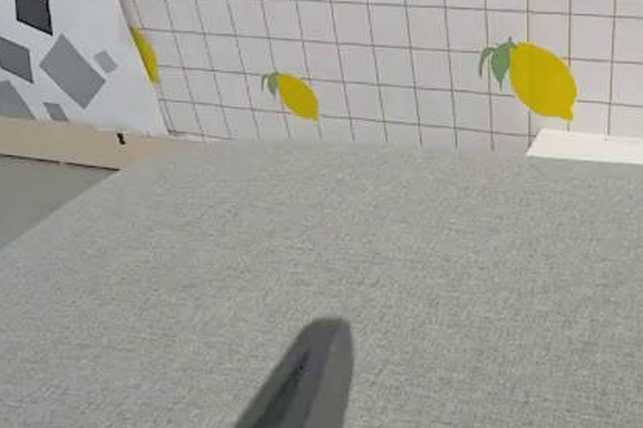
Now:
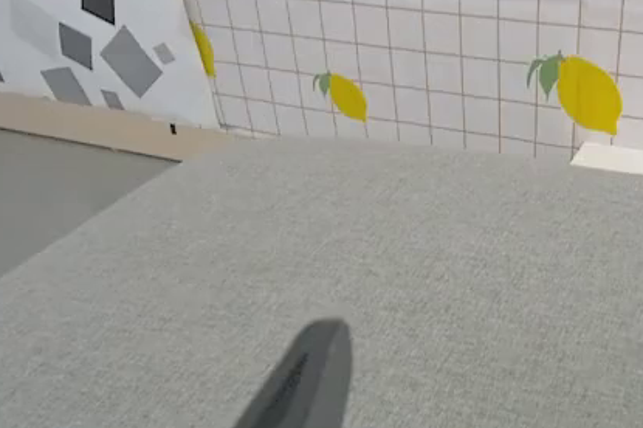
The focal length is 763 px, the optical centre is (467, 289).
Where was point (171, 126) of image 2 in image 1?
[118, 135]
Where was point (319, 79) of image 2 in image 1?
[267, 79]
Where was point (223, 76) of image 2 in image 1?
[168, 81]
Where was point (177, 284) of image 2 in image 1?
[98, 306]
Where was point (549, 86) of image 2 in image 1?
[501, 74]
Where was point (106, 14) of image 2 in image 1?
[42, 24]
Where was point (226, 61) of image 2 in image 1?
[170, 65]
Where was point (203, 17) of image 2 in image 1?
[143, 22]
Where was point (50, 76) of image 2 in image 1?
out of view
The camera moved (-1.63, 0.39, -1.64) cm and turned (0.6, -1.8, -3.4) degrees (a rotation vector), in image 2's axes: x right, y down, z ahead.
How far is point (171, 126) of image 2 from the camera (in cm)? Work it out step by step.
Match in image 1: (118, 135)
Lens distortion: small
Without the rotation = (118, 135) rotated by (-0.6, 1.8, 3.4) degrees = (157, 126)
Shift in x = 157 - 171 = -14 px
Pixels from centre = 157 - 467 = -310 px
Depth = (focal length * move right - pixels from centre * move ahead) / shift = (763 * (-1.63) - (-310) * (-1.64)) / (-14) = (-1243.69 - 508.4) / (-14) = -1752.09 / (-14) = 125.1 cm
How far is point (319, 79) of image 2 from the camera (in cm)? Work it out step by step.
Match in image 1: (267, 79)
Lens distortion: small
Without the rotation = (267, 79) rotated by (-0.6, 1.8, 3.4) degrees = (305, 78)
Shift in x = 305 - 319 = -14 px
Pixels from centre = 305 - 467 = -162 px
Depth = (focal length * move right - pixels from centre * move ahead) / shift = (763 * (-1.63) - (-162) * (-1.64)) / (-14) = (-1243.69 - 265.68) / (-14) = -1509.37 / (-14) = 107.8 cm
